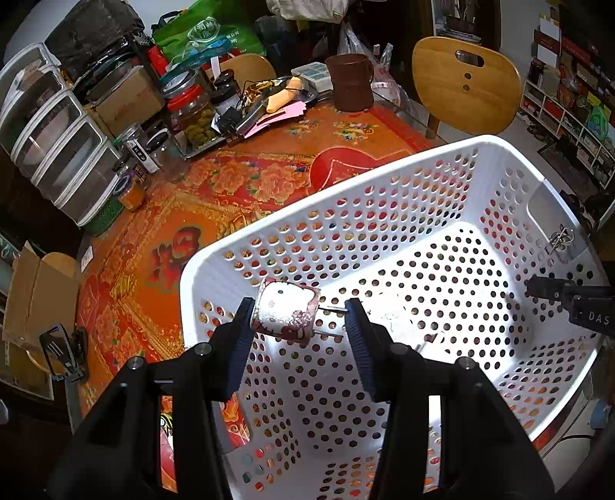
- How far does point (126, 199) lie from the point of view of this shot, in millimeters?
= 423
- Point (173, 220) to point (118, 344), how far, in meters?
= 0.253
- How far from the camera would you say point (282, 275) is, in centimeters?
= 20.7
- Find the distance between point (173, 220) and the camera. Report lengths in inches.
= 15.7
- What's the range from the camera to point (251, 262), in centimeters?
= 18.2
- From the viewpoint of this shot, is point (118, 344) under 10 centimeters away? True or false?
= False.
